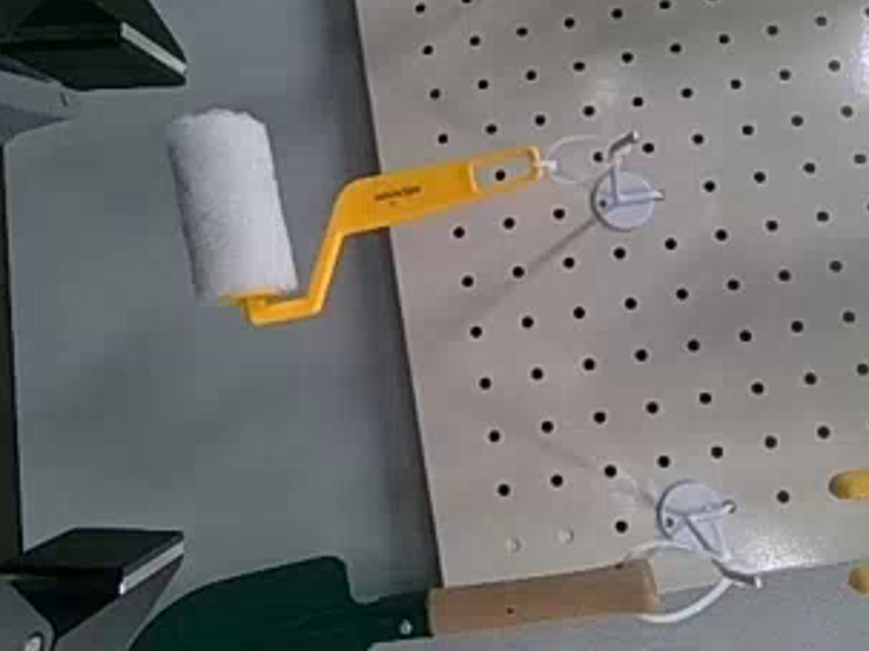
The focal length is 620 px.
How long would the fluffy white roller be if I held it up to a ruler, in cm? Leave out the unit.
7.6
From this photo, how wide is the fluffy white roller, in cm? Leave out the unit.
3.8
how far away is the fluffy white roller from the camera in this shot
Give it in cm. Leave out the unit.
25.2
